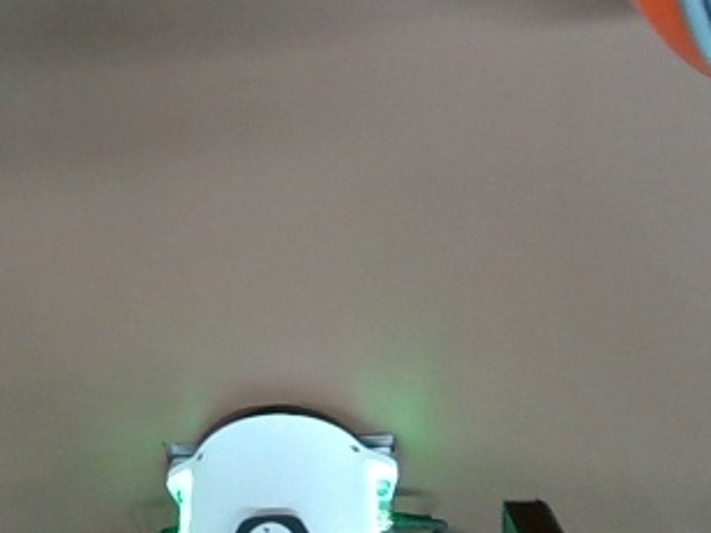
Q1. Camera distance of the spot at pixel (529, 418)?
A1. Approx. 72.5 centimetres

Q2. what is distance between the spot at pixel (135, 197) and the spot at pixel (405, 446)
A2. Approx. 31.2 centimetres

Q3. how far between the spot at pixel (529, 418) and the spot at pixel (675, 241)
A3. Approx. 19.2 centimetres

